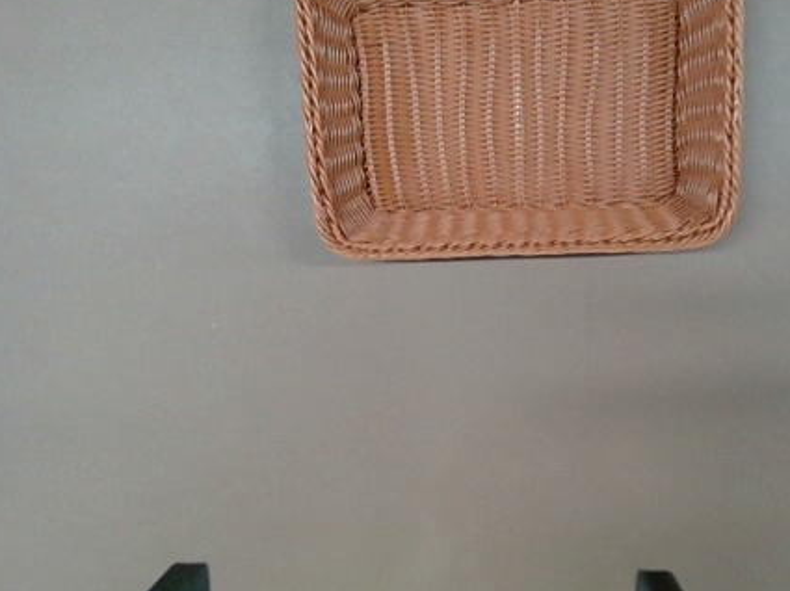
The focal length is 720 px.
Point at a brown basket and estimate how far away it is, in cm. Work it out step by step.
Location: (525, 91)
Opposite edges: (303, 102), (739, 83)
Size in the image = sqrt((739 - 303)^2 + (102 - 83)^2) = 436 px
Physical size: about 34.3 cm
Depth = focal length * physical size / size in the image = 720 * 34.3 / 436 = 56.6 cm
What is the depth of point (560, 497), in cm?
69.8
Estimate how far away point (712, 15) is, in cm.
56.4
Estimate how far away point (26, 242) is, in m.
0.662
